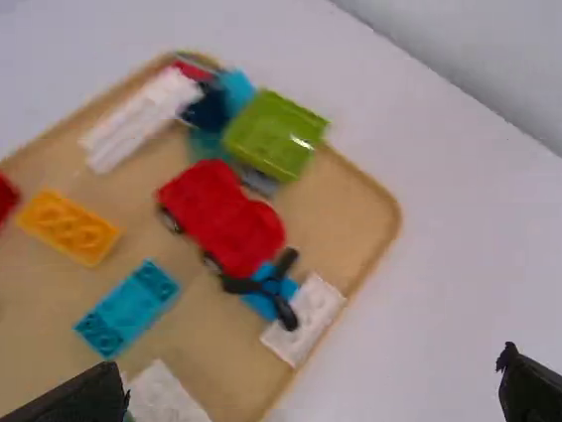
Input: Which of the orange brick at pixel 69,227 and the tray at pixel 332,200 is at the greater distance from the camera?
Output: The tray
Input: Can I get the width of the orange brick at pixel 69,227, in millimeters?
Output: About 34mm
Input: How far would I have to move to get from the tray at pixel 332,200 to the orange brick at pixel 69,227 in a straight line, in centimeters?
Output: About 20.1cm
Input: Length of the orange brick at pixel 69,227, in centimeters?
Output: About 6.7cm
